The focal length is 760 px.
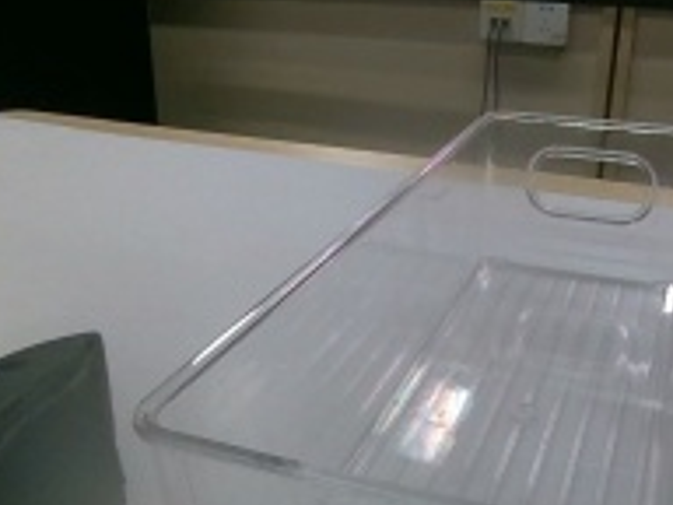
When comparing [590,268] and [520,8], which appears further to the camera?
[520,8]

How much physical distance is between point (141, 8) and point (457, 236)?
129.2cm

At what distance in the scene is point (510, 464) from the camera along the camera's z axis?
236mm

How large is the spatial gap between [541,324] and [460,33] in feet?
4.332

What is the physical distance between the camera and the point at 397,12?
1575 millimetres

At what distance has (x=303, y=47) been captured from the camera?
1685mm

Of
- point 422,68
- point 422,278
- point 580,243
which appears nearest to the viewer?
point 422,278

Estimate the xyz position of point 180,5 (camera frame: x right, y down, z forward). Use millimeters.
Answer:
(-336, -542, 1766)

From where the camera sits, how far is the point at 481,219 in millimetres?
351

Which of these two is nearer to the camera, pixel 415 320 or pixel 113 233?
pixel 415 320

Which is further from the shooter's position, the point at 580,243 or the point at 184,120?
the point at 184,120

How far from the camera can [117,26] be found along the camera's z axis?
4.635ft

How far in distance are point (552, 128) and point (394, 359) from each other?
13.6 cm

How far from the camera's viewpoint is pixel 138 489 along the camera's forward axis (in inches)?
9.17

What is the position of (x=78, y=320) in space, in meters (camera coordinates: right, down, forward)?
(-0.108, 0.030, 0.333)

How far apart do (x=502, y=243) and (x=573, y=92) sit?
1242 mm

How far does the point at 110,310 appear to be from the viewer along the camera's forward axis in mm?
340

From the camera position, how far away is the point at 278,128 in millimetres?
1778

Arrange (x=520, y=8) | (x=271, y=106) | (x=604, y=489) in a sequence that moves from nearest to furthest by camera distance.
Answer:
1. (x=604, y=489)
2. (x=520, y=8)
3. (x=271, y=106)

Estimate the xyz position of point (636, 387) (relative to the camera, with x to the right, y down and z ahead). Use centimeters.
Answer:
(11.0, 4.9, 26.8)

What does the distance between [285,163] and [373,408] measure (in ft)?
0.993

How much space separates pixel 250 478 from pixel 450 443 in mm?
130

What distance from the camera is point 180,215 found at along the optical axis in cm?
44.4
